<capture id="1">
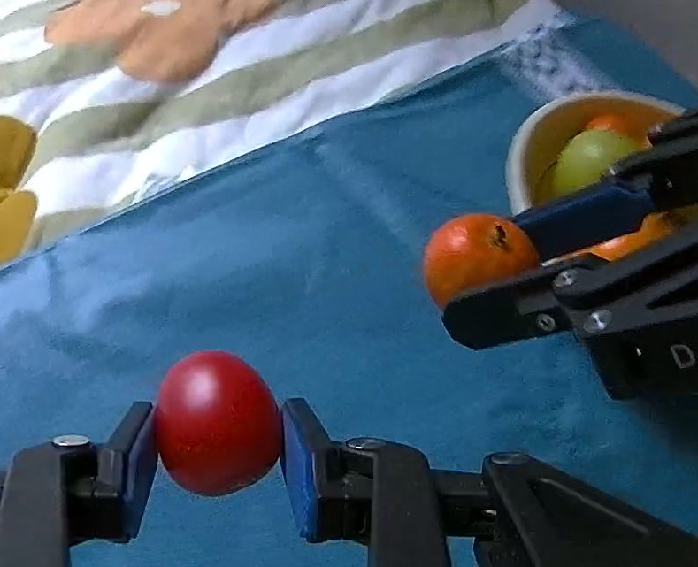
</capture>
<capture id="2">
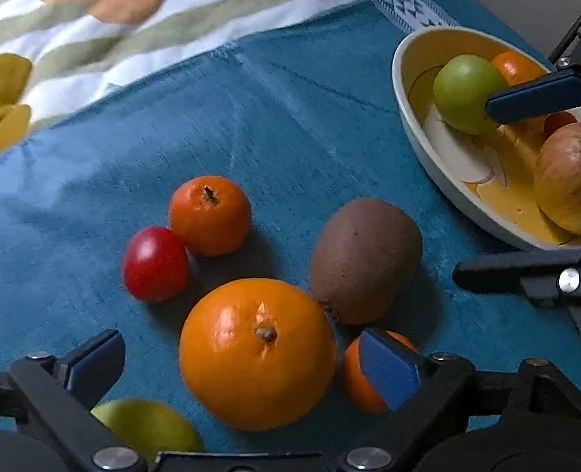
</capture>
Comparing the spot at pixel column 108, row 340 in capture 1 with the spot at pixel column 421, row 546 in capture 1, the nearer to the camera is the spot at pixel column 421, row 546 in capture 1.
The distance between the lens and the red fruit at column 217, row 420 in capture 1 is 13.7 cm.
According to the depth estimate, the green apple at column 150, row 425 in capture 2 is 13.2 cm from the camera.
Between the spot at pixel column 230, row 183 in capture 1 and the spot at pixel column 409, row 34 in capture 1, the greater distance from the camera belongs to the spot at pixel column 409, row 34 in capture 1.
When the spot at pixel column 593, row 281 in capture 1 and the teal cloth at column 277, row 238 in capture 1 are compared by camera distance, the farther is the teal cloth at column 277, row 238 in capture 1.
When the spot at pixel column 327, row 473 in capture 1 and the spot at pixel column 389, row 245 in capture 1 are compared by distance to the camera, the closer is the spot at pixel column 327, row 473 in capture 1.
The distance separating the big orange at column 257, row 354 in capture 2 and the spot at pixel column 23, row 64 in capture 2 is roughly 57.1 cm.
